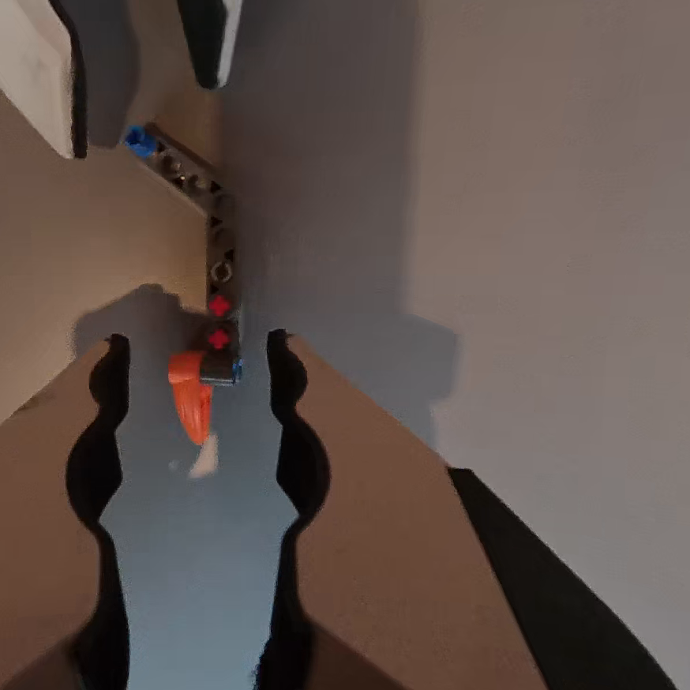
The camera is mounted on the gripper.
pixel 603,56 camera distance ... 177 millimetres.
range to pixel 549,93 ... 176 millimetres.
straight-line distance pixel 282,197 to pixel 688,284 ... 106 millimetres.
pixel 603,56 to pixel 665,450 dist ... 102 millimetres.
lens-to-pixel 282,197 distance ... 167 millimetres.
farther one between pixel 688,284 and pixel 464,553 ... Pixel 688,284.
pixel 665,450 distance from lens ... 192 millimetres.
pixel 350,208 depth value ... 170 millimetres.
